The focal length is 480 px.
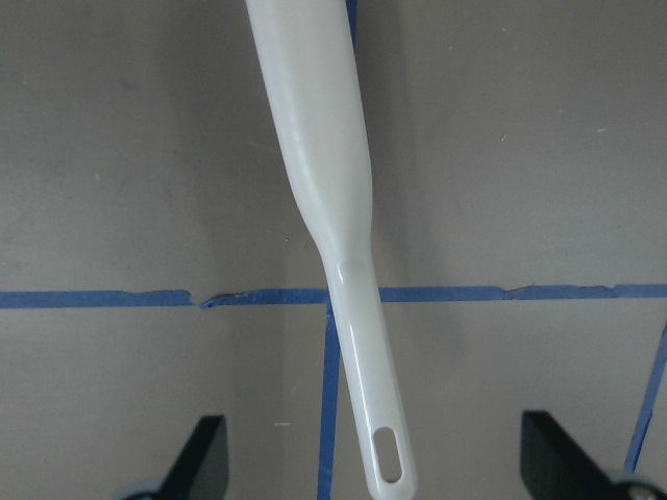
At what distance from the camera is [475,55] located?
0.846ft

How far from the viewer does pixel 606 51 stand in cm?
26.7

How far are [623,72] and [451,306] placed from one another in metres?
0.168

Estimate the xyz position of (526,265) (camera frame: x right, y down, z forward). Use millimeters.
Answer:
(118, 12, 304)

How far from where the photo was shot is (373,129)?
26.3 cm

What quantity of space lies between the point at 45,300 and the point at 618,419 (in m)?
0.392

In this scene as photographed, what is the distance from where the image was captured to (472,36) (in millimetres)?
255

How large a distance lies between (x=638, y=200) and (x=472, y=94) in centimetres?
13.0

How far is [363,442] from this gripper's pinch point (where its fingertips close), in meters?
0.076

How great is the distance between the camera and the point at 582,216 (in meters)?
0.297

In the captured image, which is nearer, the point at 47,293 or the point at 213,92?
the point at 213,92

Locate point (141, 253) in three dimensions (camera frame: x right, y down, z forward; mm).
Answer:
(-110, 4, 267)

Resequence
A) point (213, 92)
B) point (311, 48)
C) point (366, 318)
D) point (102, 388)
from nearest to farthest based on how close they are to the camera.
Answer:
point (311, 48) → point (366, 318) → point (213, 92) → point (102, 388)

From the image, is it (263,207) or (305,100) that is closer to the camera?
(305,100)

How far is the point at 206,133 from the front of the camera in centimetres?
25.2

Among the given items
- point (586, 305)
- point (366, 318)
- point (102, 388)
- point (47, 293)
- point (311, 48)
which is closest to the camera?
point (311, 48)

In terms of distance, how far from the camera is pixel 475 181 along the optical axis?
11.08 inches

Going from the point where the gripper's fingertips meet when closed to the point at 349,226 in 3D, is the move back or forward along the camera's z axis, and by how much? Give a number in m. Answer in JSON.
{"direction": "forward", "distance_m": 0.065}

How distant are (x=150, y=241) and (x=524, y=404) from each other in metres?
0.270

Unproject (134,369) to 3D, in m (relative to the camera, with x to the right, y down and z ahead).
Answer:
(-0.123, 0.073, 0.288)

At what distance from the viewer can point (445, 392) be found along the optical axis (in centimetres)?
32.5

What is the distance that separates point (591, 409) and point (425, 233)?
0.627ft

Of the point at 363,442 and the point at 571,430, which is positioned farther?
the point at 571,430

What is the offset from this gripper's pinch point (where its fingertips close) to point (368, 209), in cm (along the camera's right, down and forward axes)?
(0.3, -7.7, 6.8)

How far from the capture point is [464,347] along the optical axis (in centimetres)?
31.6

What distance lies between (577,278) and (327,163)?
0.195 metres

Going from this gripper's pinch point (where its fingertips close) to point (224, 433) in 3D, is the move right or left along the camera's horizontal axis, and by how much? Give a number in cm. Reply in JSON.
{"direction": "left", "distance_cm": 4.5}
